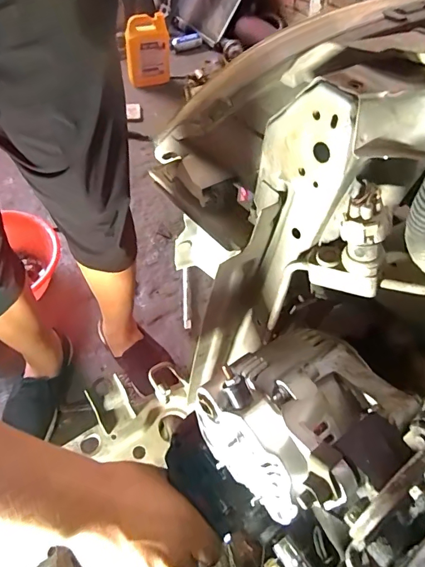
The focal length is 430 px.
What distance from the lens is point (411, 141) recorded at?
0.863 ft

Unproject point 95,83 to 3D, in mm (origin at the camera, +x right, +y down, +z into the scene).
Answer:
(-143, -246, 506)

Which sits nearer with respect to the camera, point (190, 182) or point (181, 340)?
point (190, 182)

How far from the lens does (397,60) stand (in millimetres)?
256

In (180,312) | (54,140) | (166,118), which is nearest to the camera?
(54,140)

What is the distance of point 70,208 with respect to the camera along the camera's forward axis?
2.098 feet

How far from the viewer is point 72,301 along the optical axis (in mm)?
1183

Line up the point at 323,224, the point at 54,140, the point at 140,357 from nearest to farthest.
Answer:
1. the point at 323,224
2. the point at 54,140
3. the point at 140,357

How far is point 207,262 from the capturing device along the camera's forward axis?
23.12 inches

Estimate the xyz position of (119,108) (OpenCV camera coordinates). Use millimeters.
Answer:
(-137, -257, 610)

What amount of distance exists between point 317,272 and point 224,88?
0.646 feet

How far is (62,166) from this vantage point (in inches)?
22.80

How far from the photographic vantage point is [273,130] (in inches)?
12.05

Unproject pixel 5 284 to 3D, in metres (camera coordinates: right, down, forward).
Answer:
(-0.345, 0.001, 0.703)

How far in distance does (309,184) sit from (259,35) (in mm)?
2241

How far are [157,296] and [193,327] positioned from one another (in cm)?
15.3

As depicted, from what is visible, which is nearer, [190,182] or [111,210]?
[190,182]

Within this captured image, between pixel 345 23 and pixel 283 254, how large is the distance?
187 millimetres

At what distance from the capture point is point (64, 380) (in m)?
1.012

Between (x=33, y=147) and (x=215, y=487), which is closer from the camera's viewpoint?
(x=215, y=487)

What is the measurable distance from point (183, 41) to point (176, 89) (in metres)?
0.498

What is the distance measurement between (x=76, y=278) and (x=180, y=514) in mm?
937

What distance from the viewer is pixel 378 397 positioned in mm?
300
